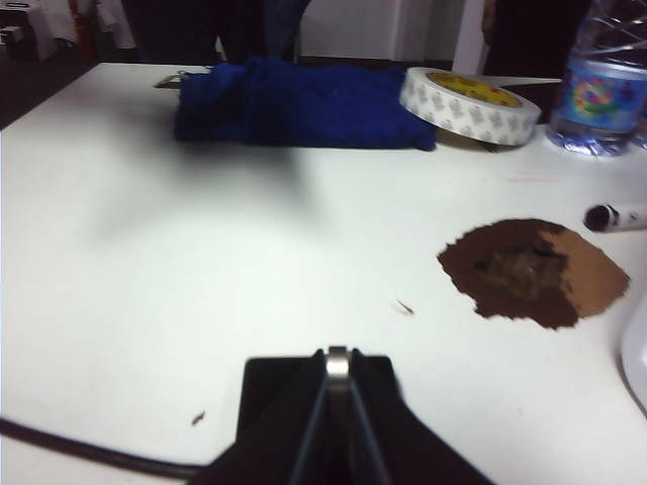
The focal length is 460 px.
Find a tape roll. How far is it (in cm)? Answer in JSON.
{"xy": [471, 105], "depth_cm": 33.6}
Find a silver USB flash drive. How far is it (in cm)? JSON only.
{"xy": [337, 356], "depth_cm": 9.4}
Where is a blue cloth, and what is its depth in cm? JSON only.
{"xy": [303, 100], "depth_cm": 37.5}
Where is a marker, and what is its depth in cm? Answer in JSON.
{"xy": [616, 215], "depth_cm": 26.3}
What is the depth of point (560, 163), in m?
0.35
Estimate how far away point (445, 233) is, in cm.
25.9
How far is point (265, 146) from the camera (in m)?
0.34
